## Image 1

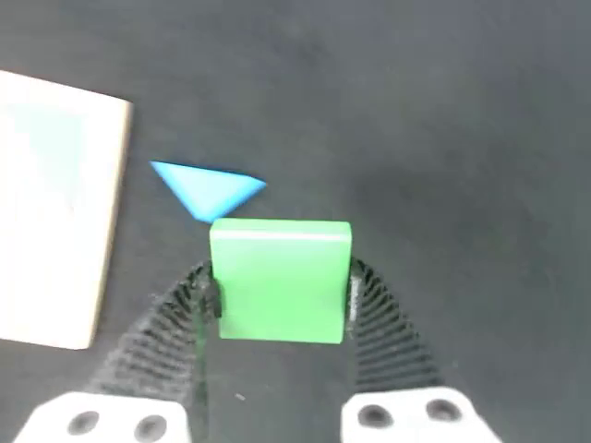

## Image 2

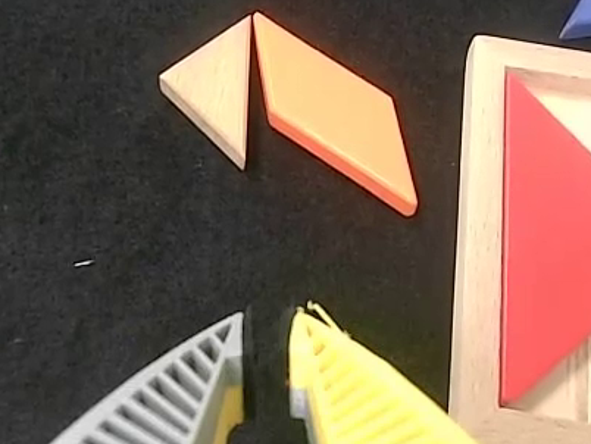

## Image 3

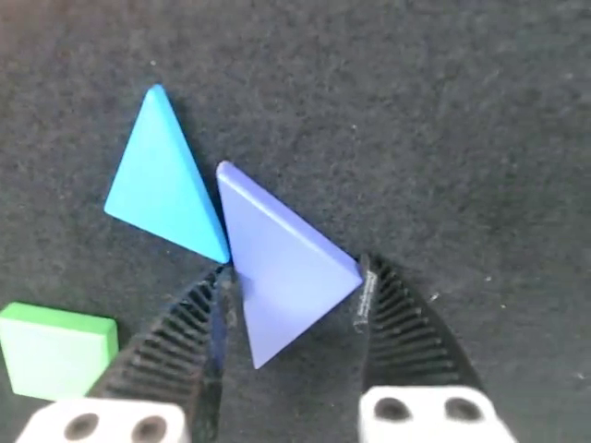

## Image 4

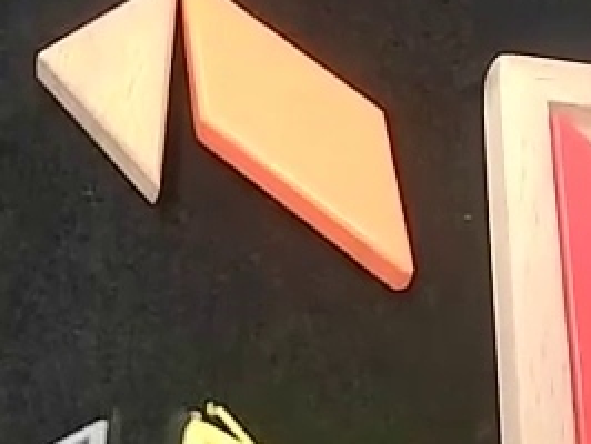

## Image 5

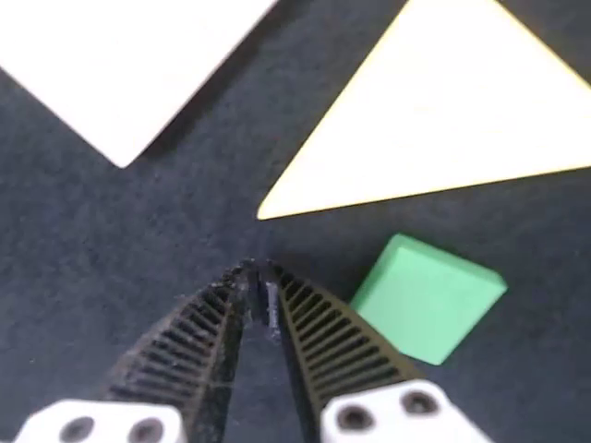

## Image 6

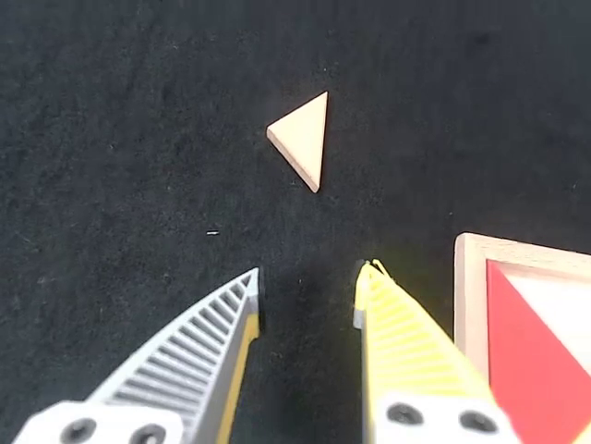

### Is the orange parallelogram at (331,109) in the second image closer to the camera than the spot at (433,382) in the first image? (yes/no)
No.

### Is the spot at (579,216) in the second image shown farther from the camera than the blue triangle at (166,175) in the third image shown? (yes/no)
Yes.

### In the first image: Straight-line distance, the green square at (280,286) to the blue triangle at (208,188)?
0.097 m.

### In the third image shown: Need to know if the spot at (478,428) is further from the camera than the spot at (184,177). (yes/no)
No.

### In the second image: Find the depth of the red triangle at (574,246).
0.177 m.

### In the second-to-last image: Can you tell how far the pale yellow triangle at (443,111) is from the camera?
0.106 m.

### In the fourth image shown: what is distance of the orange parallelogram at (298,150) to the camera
0.187 m.

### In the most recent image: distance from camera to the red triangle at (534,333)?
0.168 m.

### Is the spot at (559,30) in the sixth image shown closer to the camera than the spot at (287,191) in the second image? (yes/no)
No.

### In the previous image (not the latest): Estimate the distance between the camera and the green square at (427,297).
0.124 m.

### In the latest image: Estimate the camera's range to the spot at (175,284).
0.163 m.

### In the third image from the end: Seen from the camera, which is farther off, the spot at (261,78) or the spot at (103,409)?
The spot at (261,78).

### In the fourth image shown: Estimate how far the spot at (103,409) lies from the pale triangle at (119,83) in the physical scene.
0.062 m.

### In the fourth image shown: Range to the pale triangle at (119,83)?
0.189 m.

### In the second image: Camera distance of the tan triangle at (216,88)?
0.189 m.

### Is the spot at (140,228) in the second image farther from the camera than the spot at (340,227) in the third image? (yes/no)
Yes.

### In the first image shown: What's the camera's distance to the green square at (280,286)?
0.120 m.

